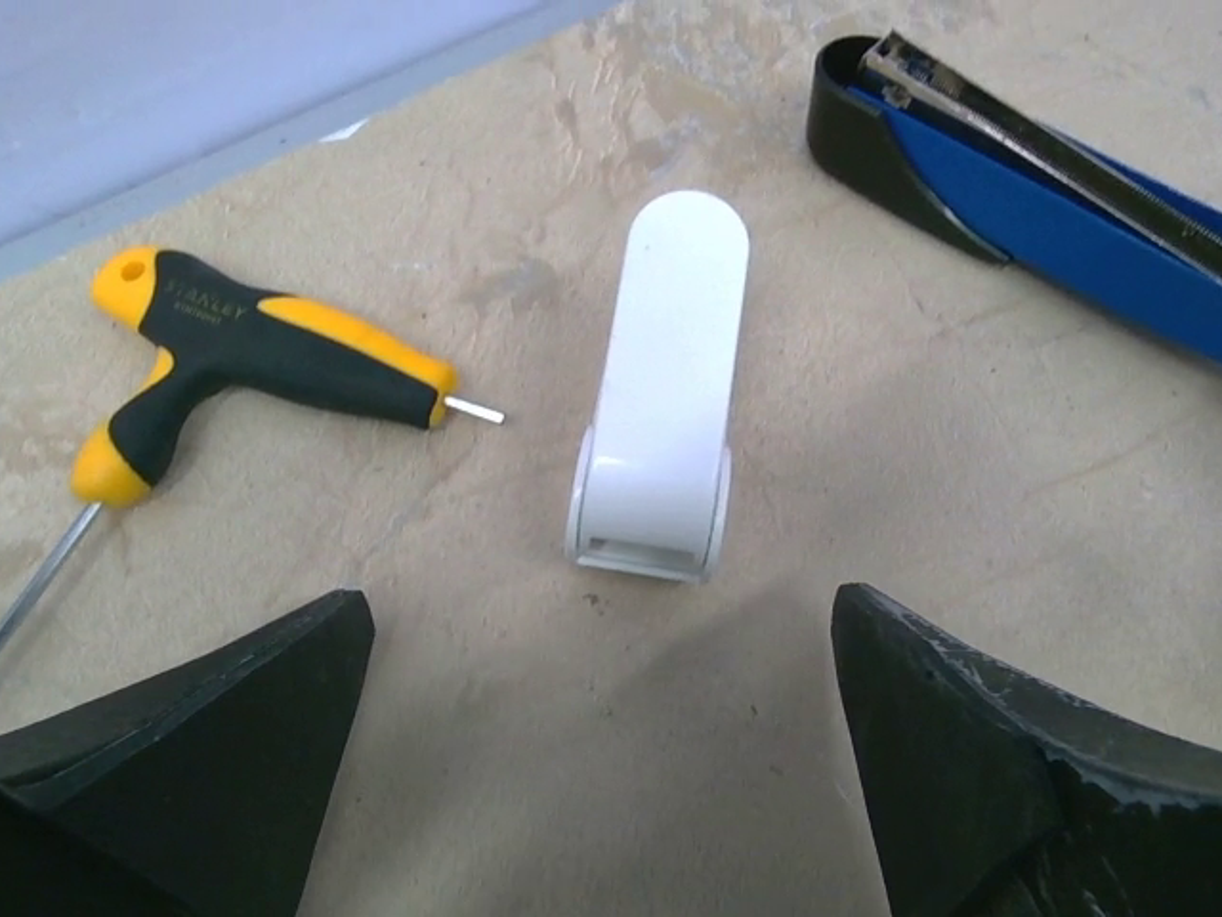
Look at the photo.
Query: Tell me the actual length of the white casing at (646, 524). In inches, please.
Result: 2.7
Query: Jaw opening for the white casing at (646, 524) in inches?
Result: 0.8
Query: Which one's further back, the white casing at (646, 524) or the blue stapler at (978, 172)?
Result: blue stapler
